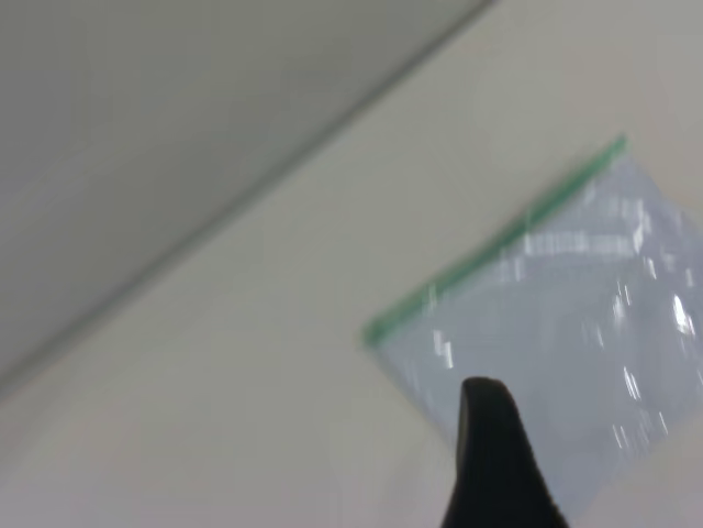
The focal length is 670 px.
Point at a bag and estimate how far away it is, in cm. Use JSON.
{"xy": [571, 297], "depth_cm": 62.3}
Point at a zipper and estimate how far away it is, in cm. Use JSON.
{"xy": [494, 242], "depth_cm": 62.4}
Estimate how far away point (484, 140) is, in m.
0.662
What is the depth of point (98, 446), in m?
0.605
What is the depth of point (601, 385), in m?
0.585
